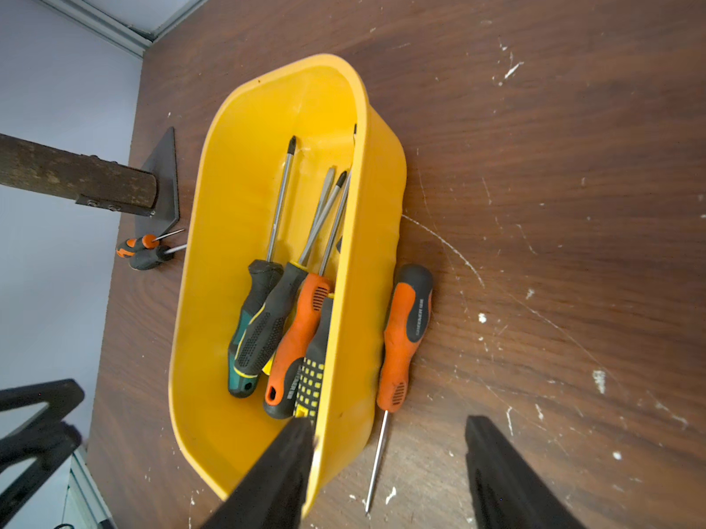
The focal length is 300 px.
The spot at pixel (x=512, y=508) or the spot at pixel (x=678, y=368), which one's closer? The spot at pixel (x=512, y=508).
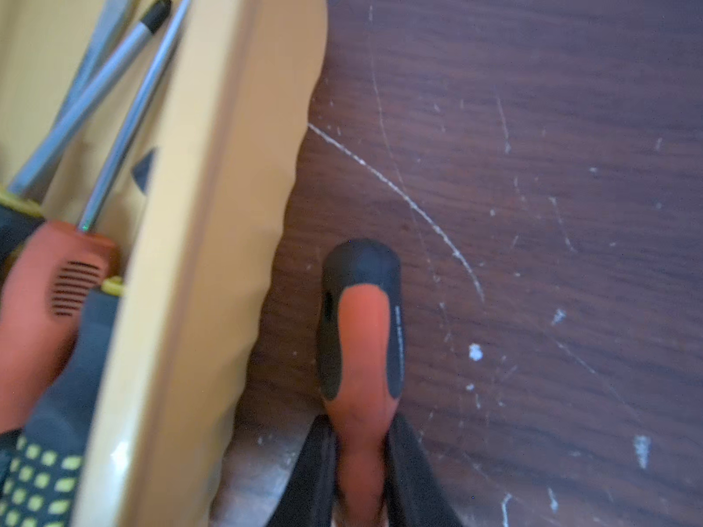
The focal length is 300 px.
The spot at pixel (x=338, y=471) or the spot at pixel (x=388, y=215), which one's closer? The spot at pixel (x=338, y=471).
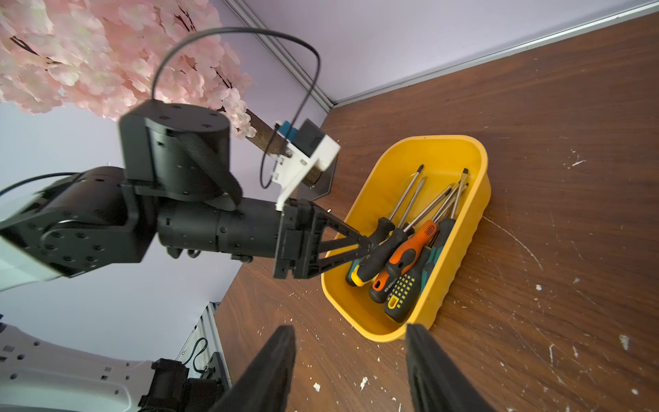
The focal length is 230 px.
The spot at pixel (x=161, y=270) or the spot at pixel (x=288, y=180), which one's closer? The spot at pixel (x=288, y=180).
